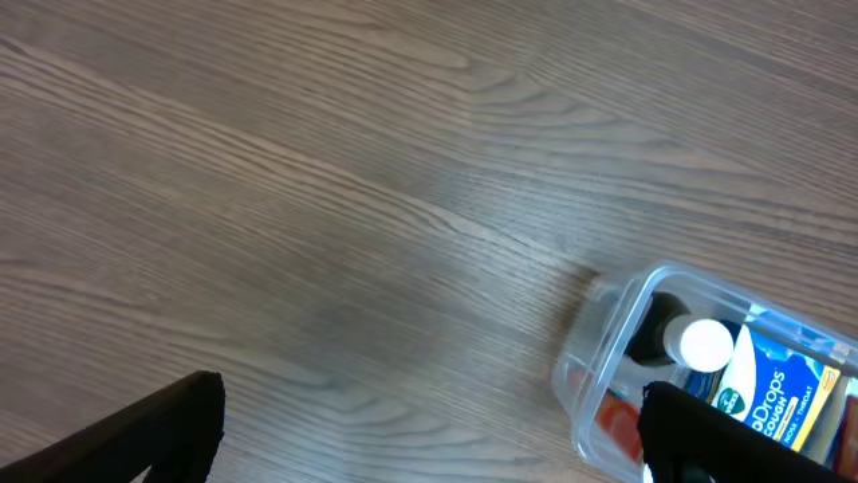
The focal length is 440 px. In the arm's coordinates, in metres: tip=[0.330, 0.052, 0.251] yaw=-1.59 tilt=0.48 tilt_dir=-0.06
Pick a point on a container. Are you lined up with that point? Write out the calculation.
Container: pixel (594, 376)
Going straight down, the gripper lands at: (422, 290)
Gap right in the picture ≈ 0.106 m
Gap up in the picture ≈ -0.044 m
Picture right, in the arm's axes = (cos(yaw), sin(yaw)) = (cos(-1.59), sin(-1.59)) = (-0.019, -1.000)
Picture up, in the arm's axes = (-sin(yaw), cos(yaw)) = (1.000, -0.019)
Move = gap right × picture right + gap up × picture up = 0.106 × (-0.019, -1.000) + (-0.044) × (1.000, -0.019) = (-0.046, -0.105) m
New position = tip + move = (0.330, 0.052) + (-0.046, -0.105) = (0.284, -0.053) m
Distance to move = √((-0.046)² + (-0.105)²) = 0.115 m
Lined up (within 0.02 m)? 0.115 ≥ 0.02, so no
